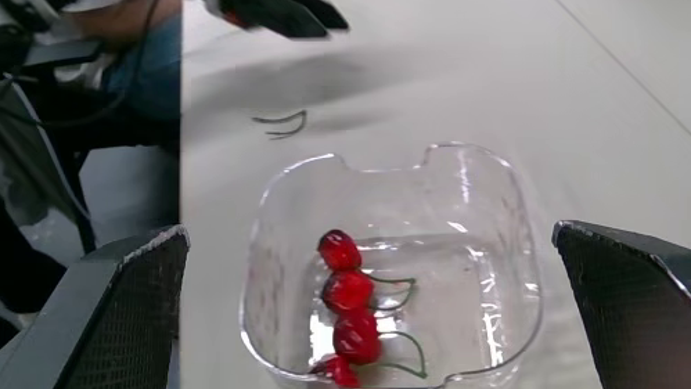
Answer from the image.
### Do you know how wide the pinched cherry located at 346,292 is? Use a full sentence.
The breadth of the pinched cherry located at 346,292 is about 3.2 centimeters.

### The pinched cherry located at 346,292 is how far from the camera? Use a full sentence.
Relative to the camera, the pinched cherry located at 346,292 sits at a depth of 33.6 centimeters.

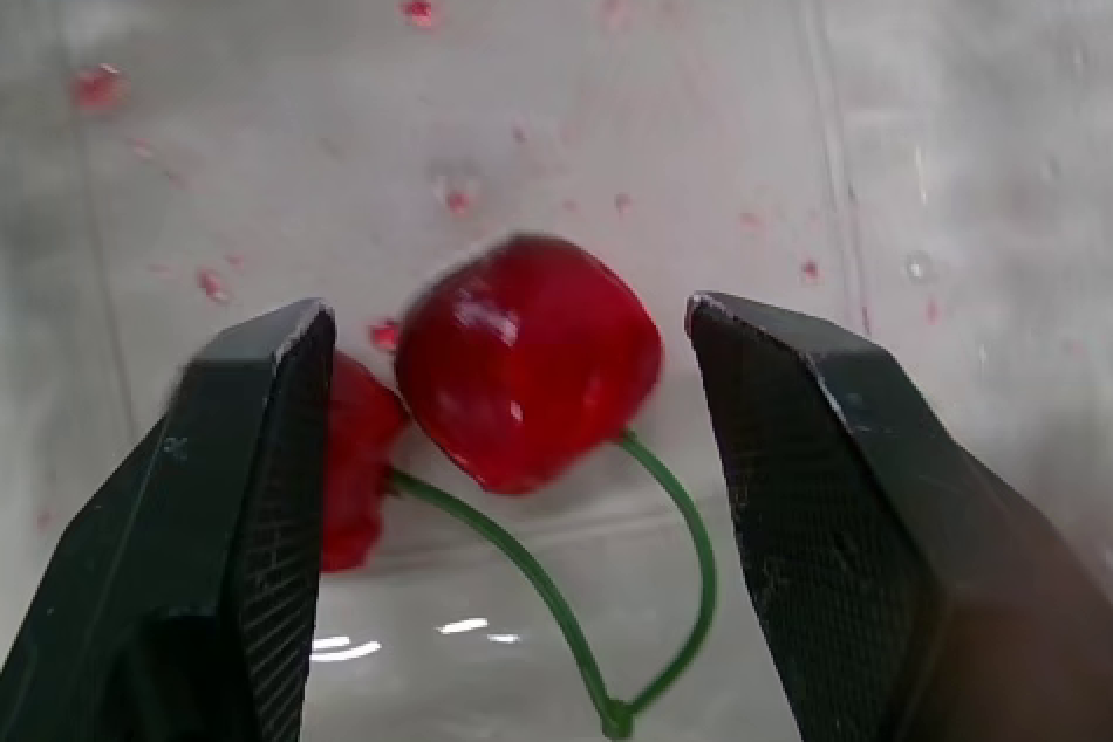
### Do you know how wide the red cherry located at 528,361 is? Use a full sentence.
The breadth of the red cherry located at 528,361 is about 3.2 centimeters.

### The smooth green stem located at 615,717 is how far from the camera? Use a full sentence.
Relative to the camera, the smooth green stem located at 615,717 sits at a depth of 12.0 centimeters.

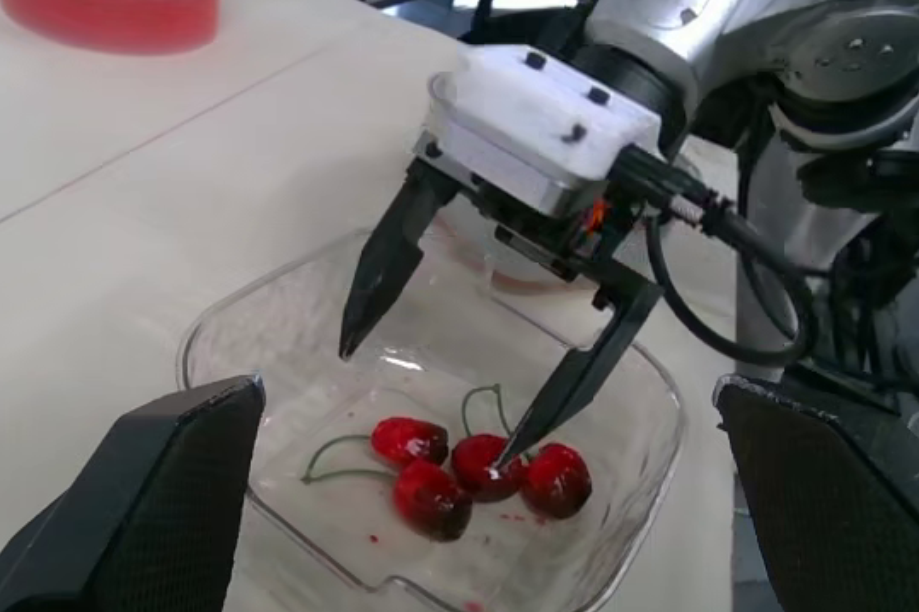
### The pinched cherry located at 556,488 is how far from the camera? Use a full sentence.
Relative to the camera, the pinched cherry located at 556,488 sits at a depth of 28.3 centimeters.

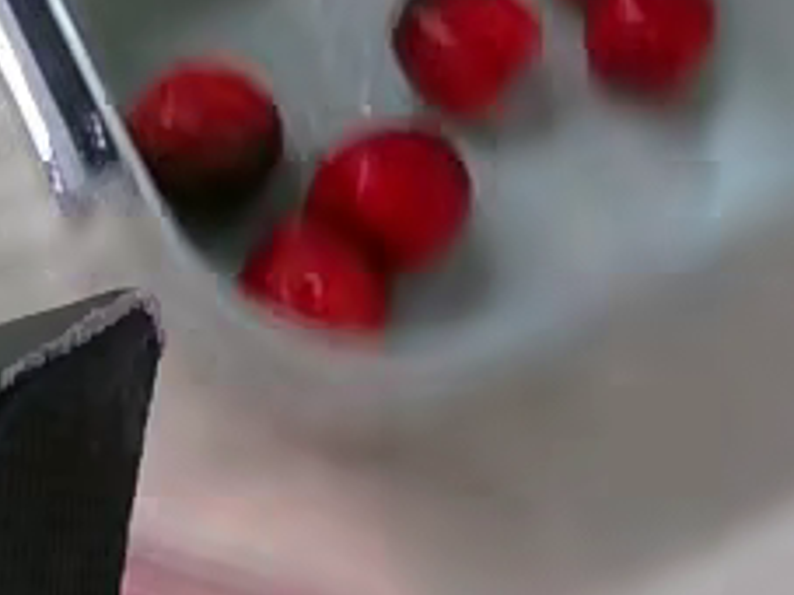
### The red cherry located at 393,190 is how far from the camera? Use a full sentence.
Relative to the camera, the red cherry located at 393,190 sits at a depth of 25.9 centimeters.

